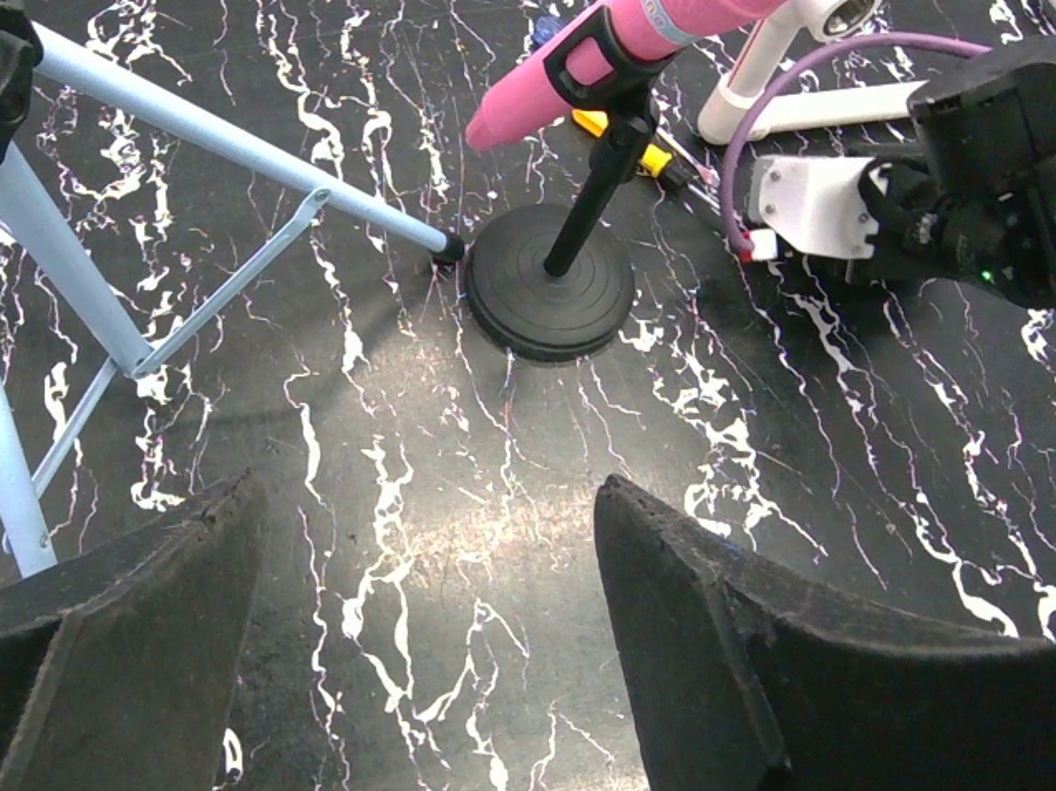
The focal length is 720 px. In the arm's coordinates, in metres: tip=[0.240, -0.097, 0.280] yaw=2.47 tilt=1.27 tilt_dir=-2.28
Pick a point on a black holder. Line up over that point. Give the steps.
Black holder: pixel (547, 276)
Going straight down, the gripper lands at: (385, 616)
Gap right in the image ≈ 0.098 m
Gap up in the image ≈ 0.208 m
Image right, in the arm's axes = (cos(yaw), sin(yaw)) = (cos(2.47), sin(2.47)) = (-0.783, 0.622)
Image up, in the arm's axes = (-sin(yaw), cos(yaw)) = (-0.622, -0.783)
Move = gap right × image right + gap up × image up = 0.098 × (-0.783, 0.622) + 0.208 × (-0.622, -0.783) = (-0.206, -0.102) m
Target = tip + move = (0.240, -0.097) + (-0.206, -0.102) = (0.034, -0.199) m
Length of the move = √((-0.206)² + (-0.102)²) = 0.230 m
Lined up to begin with (within 0.02 m)? 0.230 ≥ 0.02, so no
